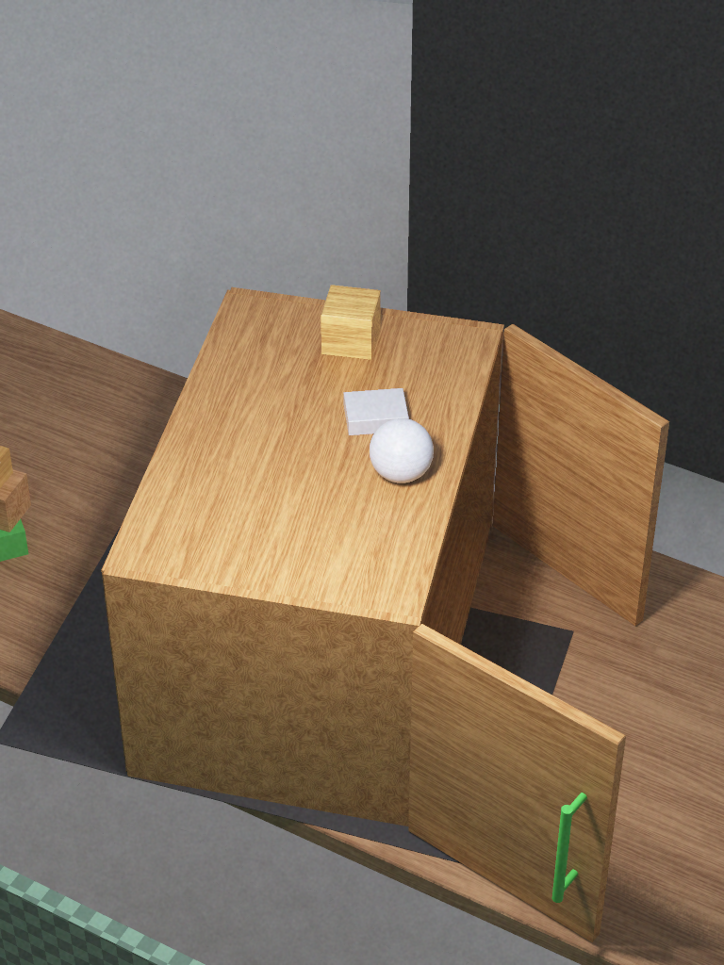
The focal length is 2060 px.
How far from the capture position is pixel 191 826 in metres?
3.255

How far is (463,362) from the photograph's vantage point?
2.283 m

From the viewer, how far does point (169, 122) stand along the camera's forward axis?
15.583 ft

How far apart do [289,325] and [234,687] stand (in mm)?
449

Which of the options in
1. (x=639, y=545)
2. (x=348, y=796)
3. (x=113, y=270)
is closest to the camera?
(x=348, y=796)

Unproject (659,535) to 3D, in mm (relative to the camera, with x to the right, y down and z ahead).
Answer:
(541, 97, 3741)

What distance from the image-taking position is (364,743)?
2124mm

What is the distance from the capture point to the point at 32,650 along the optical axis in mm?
2391

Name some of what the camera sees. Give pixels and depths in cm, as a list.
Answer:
- box (373, 409): 219.3 cm

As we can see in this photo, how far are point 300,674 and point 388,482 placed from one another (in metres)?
0.224

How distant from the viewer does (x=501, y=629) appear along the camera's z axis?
7.920 feet

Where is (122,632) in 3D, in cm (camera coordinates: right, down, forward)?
(-24.4, 15.3, 209.3)

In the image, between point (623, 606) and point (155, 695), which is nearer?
point (155, 695)

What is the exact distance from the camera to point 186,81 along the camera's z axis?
4878 mm

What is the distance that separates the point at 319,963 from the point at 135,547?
1206 mm

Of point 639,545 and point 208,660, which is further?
point 639,545

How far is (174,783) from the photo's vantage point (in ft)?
7.356

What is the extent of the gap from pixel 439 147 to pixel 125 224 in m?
1.003
